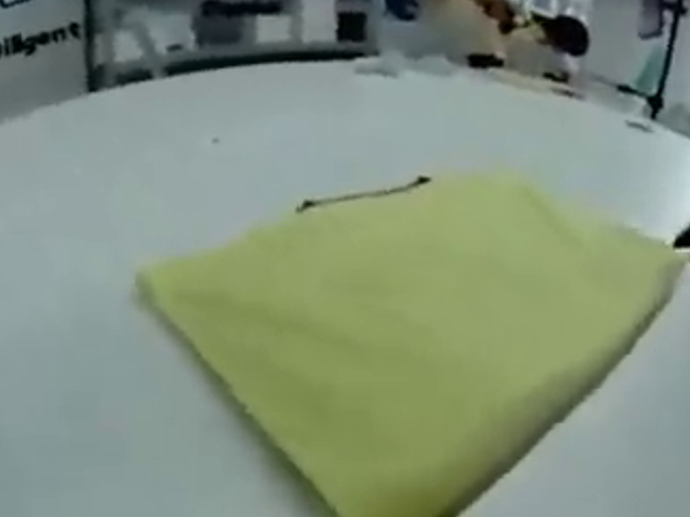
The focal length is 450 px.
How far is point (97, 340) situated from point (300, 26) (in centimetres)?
249.5

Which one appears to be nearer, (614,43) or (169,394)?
(169,394)

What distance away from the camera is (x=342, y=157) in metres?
0.455

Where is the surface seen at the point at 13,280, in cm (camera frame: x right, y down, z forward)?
(-22.5, 0.2, 25.0)

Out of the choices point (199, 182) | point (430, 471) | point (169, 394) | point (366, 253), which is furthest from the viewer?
point (199, 182)

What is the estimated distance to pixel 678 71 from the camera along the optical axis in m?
4.057

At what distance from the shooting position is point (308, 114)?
2.014 feet

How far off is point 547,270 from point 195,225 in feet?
0.796

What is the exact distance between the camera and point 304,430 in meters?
0.156

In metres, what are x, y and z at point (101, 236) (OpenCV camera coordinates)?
(-0.178, -0.024, 0.301)

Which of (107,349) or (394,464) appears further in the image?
(107,349)

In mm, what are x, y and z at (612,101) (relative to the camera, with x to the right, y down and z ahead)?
(1132, -754, 1672)

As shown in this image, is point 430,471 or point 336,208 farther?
point 336,208

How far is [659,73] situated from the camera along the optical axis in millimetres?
1676

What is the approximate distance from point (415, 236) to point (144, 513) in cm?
22.3

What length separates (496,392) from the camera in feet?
0.576

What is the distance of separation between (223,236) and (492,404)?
0.683 ft

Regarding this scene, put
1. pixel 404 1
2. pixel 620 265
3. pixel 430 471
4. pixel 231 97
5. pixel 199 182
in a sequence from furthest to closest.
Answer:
1. pixel 404 1
2. pixel 231 97
3. pixel 199 182
4. pixel 620 265
5. pixel 430 471

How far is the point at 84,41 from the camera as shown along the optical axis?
1996mm

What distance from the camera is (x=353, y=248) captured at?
27.0cm

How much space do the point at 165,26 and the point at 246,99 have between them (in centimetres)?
176.0

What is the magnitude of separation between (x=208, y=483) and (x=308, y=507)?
0.039 metres

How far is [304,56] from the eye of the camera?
282.4 cm
